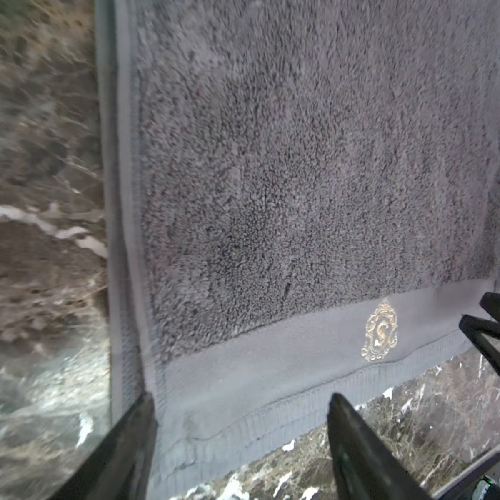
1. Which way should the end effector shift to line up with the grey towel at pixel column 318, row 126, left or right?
The grey towel at pixel column 318, row 126? right.
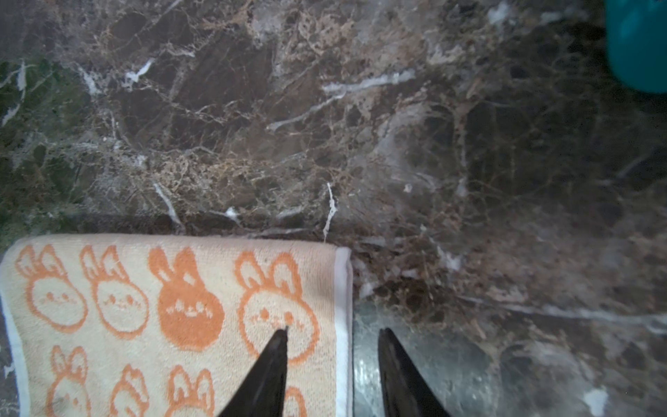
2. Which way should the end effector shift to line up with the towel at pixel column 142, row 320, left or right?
The towel at pixel column 142, row 320? left.
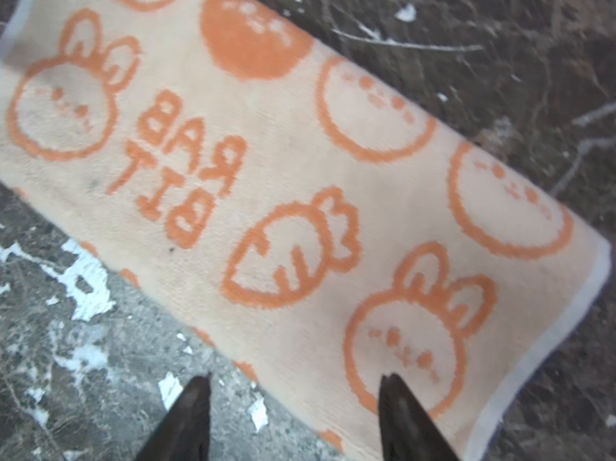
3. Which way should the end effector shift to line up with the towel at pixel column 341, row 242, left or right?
The towel at pixel column 341, row 242? right.
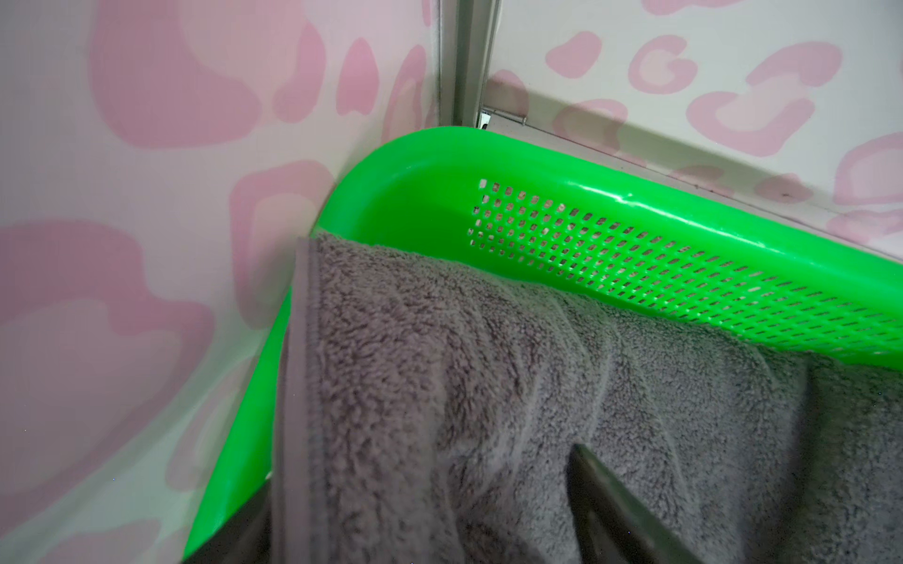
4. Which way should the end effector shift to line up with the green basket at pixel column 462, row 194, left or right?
The green basket at pixel column 462, row 194? right.
